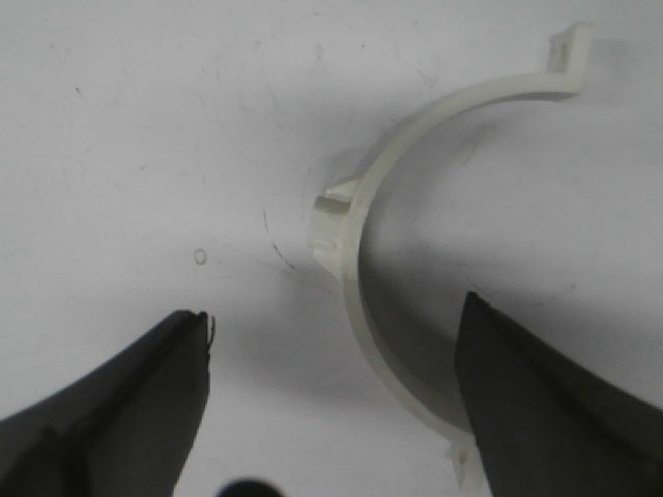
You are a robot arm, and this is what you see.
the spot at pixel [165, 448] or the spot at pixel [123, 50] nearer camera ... the spot at pixel [165, 448]
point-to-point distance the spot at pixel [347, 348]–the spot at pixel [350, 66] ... 10 cm
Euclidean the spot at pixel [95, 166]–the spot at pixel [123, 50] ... 4 cm
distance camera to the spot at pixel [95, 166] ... 18 cm
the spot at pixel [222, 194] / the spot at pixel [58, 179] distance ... 6 cm
